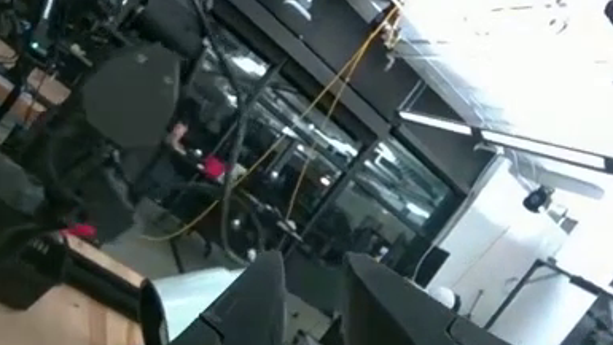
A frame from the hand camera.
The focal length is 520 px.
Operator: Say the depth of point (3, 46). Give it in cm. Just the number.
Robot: 172.1
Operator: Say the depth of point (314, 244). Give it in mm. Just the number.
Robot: 4799
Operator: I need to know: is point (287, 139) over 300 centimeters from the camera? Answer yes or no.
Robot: Yes
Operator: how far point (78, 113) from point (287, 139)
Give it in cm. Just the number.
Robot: 422.6
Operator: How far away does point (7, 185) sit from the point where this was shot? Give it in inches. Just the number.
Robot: 14.1
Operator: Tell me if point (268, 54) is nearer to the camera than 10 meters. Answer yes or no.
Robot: Yes
